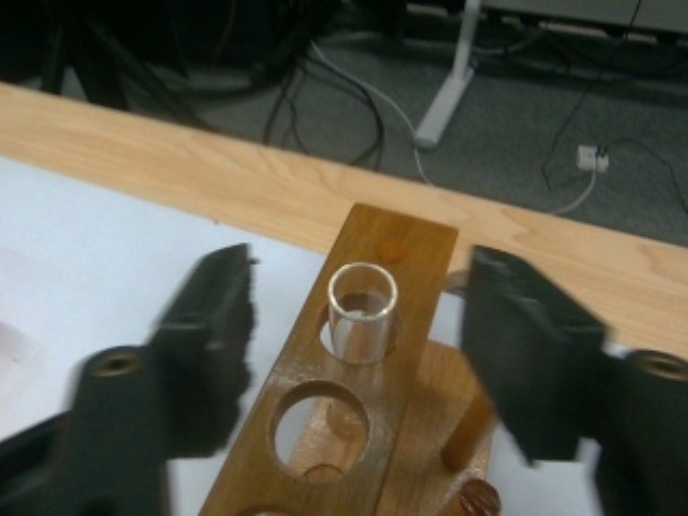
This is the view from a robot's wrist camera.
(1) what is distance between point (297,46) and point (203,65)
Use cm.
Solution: approx. 38.1 centimeters
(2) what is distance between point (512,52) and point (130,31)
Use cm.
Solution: approx. 127.1 centimeters
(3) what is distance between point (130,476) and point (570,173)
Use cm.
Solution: approx. 141.9 centimeters
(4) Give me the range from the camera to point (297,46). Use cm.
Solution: approx. 162.2 centimeters
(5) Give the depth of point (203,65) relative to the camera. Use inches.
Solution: approx. 55.1 inches
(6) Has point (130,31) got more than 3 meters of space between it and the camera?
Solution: no
